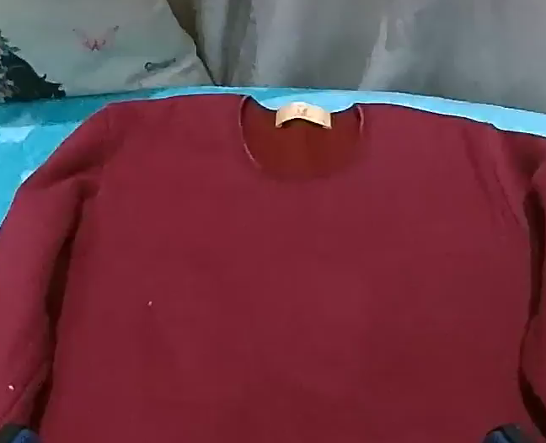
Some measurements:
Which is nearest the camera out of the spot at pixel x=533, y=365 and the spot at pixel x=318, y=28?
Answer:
the spot at pixel x=533, y=365
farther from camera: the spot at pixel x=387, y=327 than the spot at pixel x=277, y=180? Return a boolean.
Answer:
false
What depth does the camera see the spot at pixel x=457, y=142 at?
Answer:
37.3 centimetres
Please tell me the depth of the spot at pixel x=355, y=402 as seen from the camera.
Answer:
25.1 centimetres
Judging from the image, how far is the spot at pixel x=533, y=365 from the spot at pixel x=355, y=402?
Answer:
10.2 centimetres
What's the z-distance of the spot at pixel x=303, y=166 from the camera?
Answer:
36.5 centimetres
